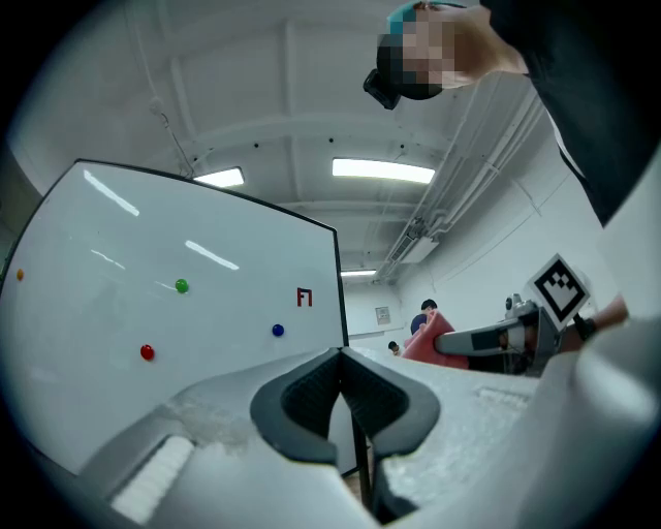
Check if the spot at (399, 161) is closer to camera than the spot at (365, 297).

yes

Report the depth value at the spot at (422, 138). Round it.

It's roughly 1.8 metres from the lens.

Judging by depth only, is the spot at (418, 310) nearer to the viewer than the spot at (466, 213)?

no

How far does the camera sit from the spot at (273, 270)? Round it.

0.4 metres.

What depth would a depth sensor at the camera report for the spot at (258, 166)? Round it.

Depth: 2.1 metres.

